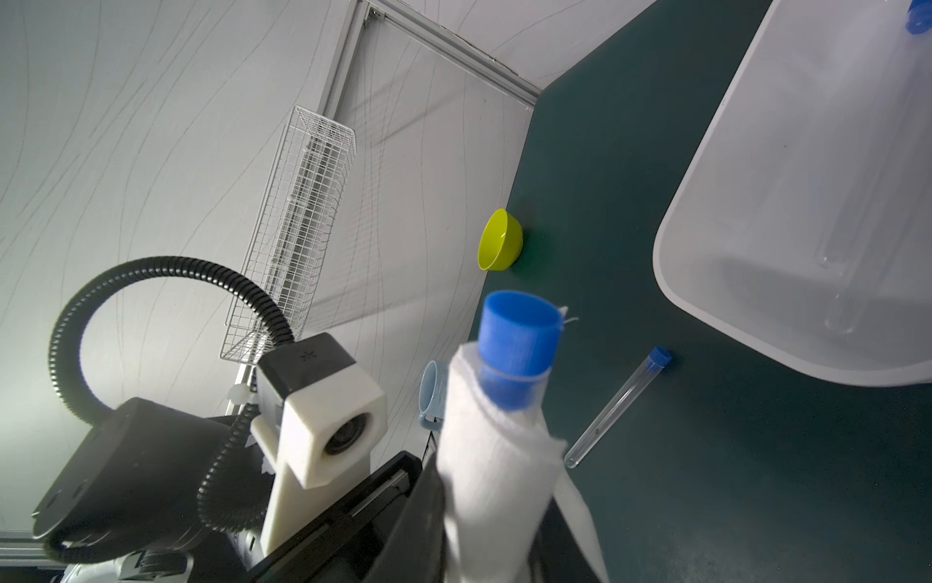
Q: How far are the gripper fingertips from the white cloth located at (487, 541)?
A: I estimate 2.7 cm.
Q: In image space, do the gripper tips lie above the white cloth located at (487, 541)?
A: Yes.
